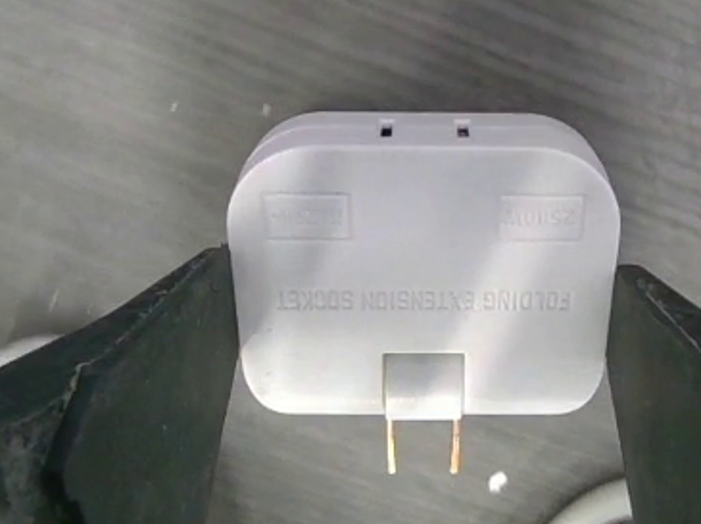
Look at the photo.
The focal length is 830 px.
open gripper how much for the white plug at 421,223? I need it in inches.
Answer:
2.5
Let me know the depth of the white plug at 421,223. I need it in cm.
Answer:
13.5
